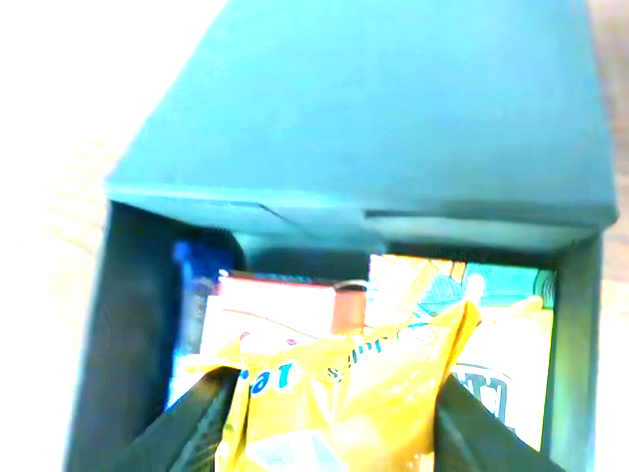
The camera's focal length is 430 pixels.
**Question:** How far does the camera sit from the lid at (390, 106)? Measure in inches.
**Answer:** 6.7

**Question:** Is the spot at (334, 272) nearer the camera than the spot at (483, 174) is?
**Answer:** no

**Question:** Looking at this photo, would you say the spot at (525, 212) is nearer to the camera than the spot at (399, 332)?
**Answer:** no

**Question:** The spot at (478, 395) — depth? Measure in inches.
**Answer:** 6.7

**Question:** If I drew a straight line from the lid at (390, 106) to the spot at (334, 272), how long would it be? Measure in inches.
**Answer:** 3.7

